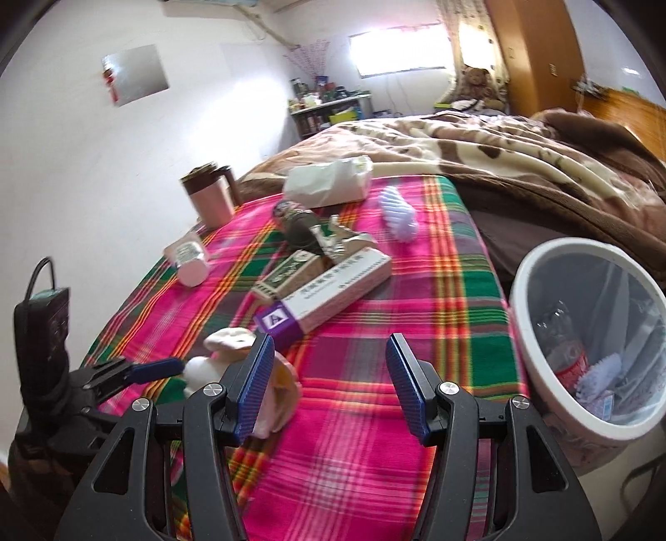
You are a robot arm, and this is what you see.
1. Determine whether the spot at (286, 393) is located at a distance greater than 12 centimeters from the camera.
Yes
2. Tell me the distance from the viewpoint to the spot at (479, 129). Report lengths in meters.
0.645 meters
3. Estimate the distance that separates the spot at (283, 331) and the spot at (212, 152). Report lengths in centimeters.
163.1 centimeters
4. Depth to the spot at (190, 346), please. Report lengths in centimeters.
24.5 centimeters
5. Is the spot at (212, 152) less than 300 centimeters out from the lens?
Yes
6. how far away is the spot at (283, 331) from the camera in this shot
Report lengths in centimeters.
20.2 centimeters
